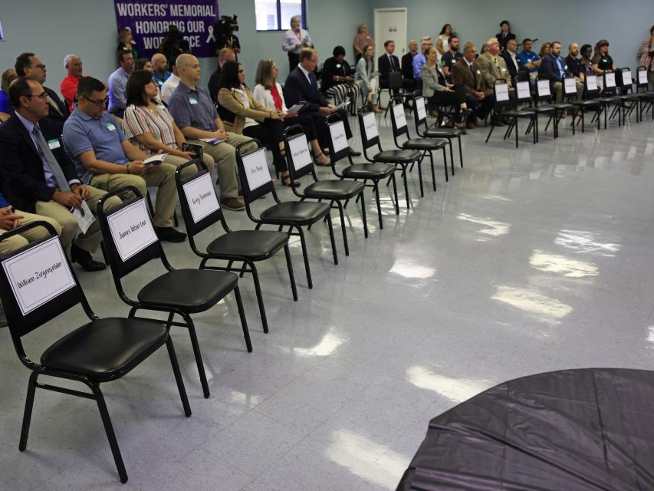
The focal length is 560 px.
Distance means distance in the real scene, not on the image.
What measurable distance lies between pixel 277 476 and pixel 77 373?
0.82 metres

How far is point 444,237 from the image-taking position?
4.47m

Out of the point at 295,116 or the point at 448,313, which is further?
the point at 295,116

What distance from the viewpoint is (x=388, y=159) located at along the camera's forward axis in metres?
5.08

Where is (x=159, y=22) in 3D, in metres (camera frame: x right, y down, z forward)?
(-2.65, -3.54, 8.93)

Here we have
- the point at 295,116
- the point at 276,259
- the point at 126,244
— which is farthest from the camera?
the point at 295,116

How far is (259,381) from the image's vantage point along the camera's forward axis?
2.66 meters

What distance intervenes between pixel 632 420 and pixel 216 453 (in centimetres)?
148

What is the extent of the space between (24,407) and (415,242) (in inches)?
114

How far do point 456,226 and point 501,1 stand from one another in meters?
10.5

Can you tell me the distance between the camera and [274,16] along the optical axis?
11.3m

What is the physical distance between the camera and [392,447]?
7.23 feet

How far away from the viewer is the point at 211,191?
3.25 m

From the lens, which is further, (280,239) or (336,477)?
(280,239)

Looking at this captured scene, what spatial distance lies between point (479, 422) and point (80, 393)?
1470mm

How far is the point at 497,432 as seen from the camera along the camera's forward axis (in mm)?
1389

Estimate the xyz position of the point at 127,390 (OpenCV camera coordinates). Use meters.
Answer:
(-0.93, 0.68, 2.62)

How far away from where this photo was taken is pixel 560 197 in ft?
18.1

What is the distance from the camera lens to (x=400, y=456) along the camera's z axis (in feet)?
7.09

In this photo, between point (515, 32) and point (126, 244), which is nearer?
point (126, 244)

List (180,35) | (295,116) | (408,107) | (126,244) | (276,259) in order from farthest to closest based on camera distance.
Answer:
1. (408,107)
2. (180,35)
3. (295,116)
4. (276,259)
5. (126,244)

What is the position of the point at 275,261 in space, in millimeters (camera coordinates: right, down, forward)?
(-378, 121, 4138)

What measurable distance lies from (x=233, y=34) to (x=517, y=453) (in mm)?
10079
